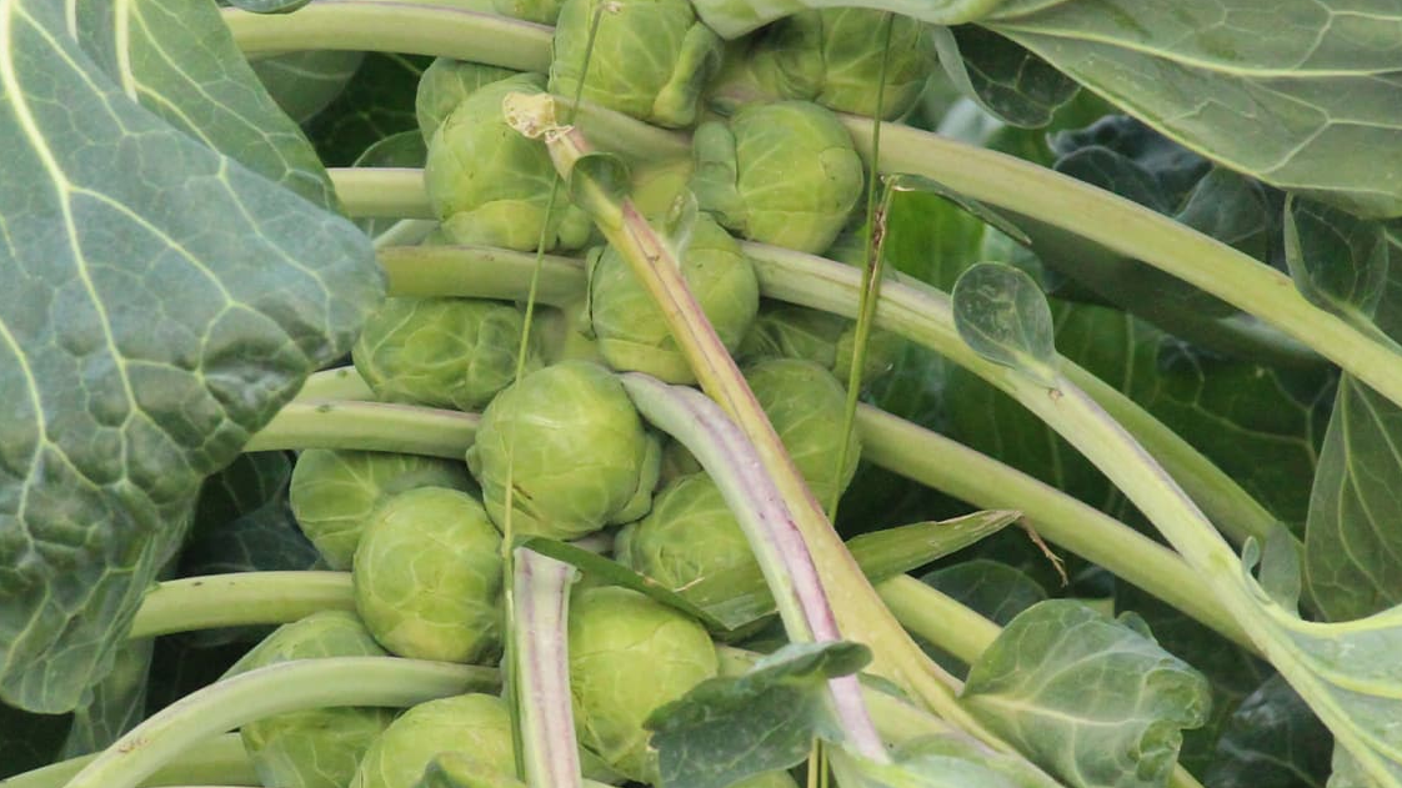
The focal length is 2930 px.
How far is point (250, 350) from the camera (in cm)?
42.8
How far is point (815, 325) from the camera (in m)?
0.543
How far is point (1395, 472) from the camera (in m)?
0.540
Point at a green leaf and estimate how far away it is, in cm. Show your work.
Position in the image: (1088, 702)
Edges: (994, 641), (1176, 757)
Size in the image = √((1176 - 994)² + (757 - 641)²) = 216 px
Real size ≈ 3.6 cm
Depth = focal length × real size / size in the image = 2930 × 3.6 / 216 = 48.8 cm
